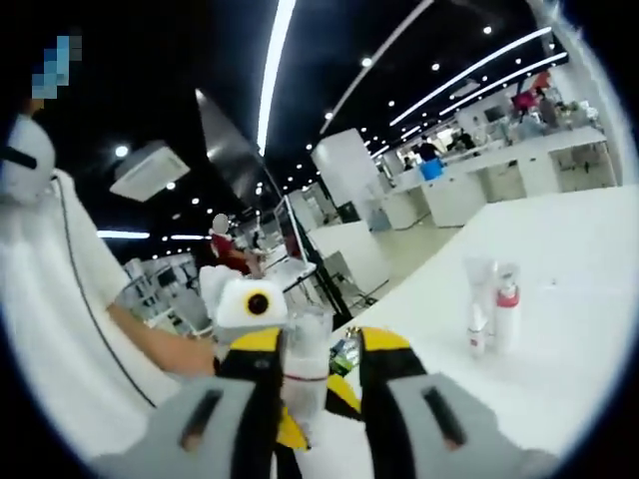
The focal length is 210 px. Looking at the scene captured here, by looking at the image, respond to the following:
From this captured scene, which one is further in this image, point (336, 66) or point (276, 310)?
point (336, 66)

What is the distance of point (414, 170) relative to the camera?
311.3cm

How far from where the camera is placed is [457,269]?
533 mm

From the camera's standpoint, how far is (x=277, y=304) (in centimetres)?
19.2

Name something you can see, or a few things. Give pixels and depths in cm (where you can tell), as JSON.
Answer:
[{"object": "tube", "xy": [476, 302], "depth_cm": 23.3}, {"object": "white table", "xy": [559, 329]}]

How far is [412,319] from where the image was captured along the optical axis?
458mm

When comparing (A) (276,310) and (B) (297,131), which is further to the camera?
(B) (297,131)

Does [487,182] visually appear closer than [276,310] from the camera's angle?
No

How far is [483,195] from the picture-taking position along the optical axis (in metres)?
2.19

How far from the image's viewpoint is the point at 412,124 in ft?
16.28

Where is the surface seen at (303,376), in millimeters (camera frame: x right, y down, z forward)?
(-10, 78, 98)

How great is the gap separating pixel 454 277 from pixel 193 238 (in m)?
5.44

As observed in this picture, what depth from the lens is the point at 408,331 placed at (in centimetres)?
42.6

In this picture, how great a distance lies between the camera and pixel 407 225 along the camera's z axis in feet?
12.07

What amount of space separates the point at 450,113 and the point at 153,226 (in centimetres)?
853.4

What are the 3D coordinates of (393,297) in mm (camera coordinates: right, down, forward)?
(227, 188, 602)

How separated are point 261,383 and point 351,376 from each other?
0.41m

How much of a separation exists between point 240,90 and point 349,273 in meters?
2.59
